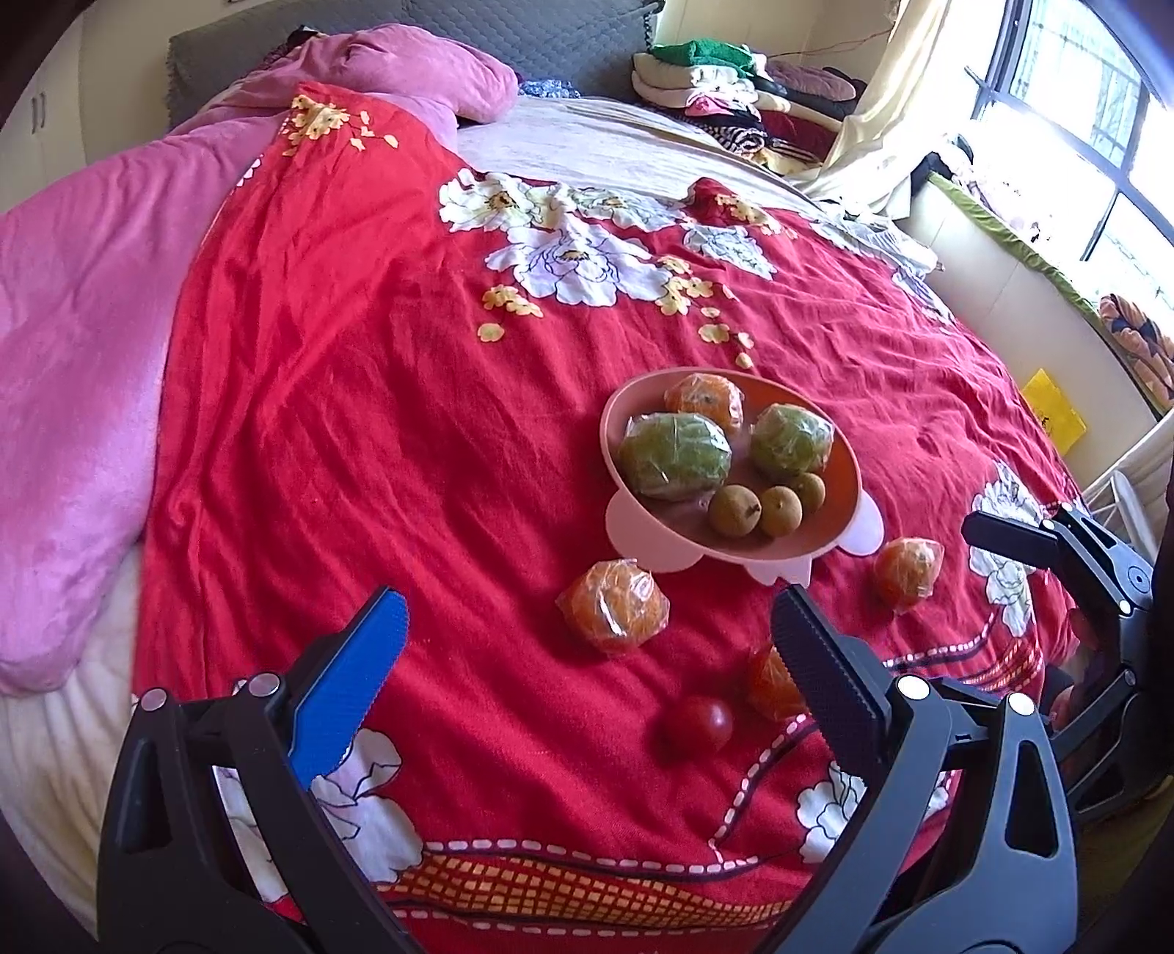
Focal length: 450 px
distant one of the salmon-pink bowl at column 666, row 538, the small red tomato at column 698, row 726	salmon-pink bowl
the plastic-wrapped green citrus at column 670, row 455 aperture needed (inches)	2
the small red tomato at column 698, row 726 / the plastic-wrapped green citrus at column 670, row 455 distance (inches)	5
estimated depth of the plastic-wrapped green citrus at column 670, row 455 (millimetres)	210
